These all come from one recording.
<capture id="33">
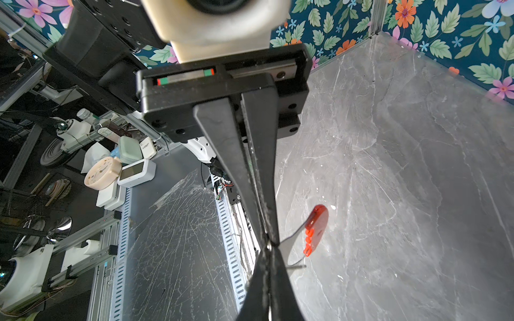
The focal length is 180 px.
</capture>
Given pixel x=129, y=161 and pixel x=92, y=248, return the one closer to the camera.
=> pixel x=92, y=248
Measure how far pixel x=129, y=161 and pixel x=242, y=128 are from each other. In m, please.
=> ~0.846 meters
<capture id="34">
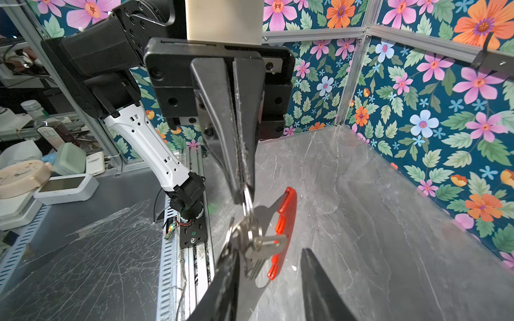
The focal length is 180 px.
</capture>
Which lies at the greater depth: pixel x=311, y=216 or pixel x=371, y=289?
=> pixel x=311, y=216
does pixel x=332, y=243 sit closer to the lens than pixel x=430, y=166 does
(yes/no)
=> yes
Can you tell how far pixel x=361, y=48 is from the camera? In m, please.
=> ~0.760 meters
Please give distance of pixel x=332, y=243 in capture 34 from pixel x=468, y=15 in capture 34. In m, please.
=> ~0.665 meters
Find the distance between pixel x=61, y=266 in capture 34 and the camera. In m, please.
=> ~0.450 meters
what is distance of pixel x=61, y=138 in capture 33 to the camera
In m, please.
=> ~0.969 meters
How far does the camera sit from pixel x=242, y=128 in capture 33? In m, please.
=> ~0.104 meters
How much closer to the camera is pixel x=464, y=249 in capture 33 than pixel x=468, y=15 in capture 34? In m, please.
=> 0.090 meters
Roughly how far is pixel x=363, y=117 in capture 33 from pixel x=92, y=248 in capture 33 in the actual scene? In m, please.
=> ~1.003 meters
